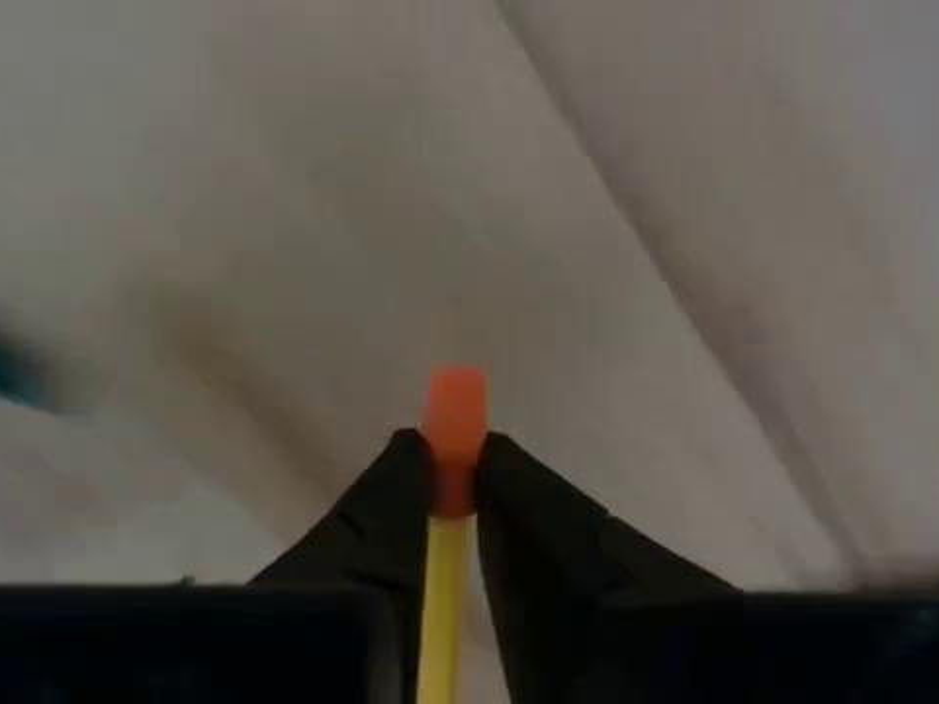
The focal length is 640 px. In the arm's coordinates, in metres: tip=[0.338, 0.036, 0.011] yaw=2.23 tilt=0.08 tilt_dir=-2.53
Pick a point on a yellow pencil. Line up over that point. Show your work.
Yellow pencil: pixel (445, 568)
Spot straight below the gripper: (452, 420)
Gap right in the image ≈ -0.003 m
Gap up in the image ≈ -0.012 m
Image right, in the arm's axes = (cos(yaw), sin(yaw)) = (cos(2.23), sin(2.23)) = (-0.612, 0.790)
Image up, in the arm's axes = (-sin(yaw), cos(yaw)) = (-0.790, -0.612)
Move = gap right * image right + gap up * image up = -0.003 * (-0.612, 0.790) + (-0.012) * (-0.790, -0.612) = (0.011, 0.005) m
Target = tip + move = (0.338, 0.036) + (0.011, 0.005) = (0.349, 0.041) m
Length of the move = sqrt(0.011^2 + 0.005^2) = 0.012 m
Lined up before moving (within 0.02 m)? 0.012 < 0.02, so yes
